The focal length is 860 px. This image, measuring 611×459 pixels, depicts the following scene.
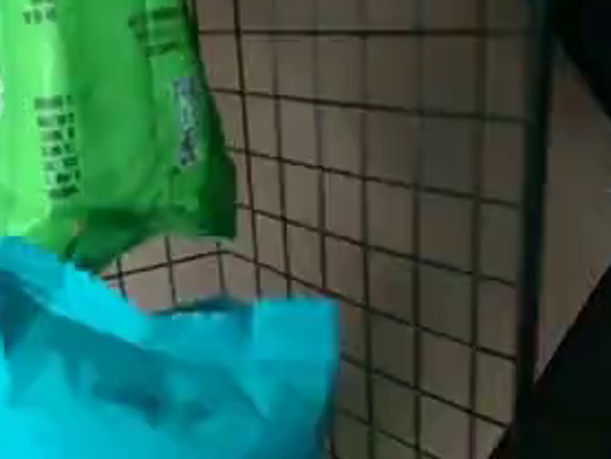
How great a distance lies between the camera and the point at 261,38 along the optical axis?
0.615m

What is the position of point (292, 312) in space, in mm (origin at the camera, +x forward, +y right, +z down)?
(120, -2, 12)

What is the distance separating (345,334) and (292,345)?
1.990 ft

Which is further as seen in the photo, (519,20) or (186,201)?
(519,20)

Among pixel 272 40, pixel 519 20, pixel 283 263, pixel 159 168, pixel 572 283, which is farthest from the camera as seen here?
pixel 572 283

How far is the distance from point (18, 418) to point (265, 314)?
37 mm

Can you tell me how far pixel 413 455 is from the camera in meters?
0.797

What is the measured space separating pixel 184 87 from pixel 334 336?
0.119m

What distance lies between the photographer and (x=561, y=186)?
84.1 cm

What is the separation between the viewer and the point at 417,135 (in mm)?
718

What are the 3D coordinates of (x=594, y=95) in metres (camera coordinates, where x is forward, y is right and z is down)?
(0.841, 0.259, -0.120)

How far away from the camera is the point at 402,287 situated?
746 millimetres

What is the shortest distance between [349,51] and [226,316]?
22.34 inches

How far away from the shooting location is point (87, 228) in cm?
21.0

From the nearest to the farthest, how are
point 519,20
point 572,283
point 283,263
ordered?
point 283,263
point 519,20
point 572,283

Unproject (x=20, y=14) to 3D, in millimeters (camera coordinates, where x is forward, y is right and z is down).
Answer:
(195, -66, -50)

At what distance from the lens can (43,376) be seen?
10.1 centimetres

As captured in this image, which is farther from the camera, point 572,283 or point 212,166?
point 572,283

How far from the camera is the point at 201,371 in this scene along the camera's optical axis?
0.354 feet

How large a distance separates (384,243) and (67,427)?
2.063ft

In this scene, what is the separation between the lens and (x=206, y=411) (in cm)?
10.5

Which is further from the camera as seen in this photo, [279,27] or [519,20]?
[519,20]

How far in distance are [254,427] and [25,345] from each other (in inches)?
1.21
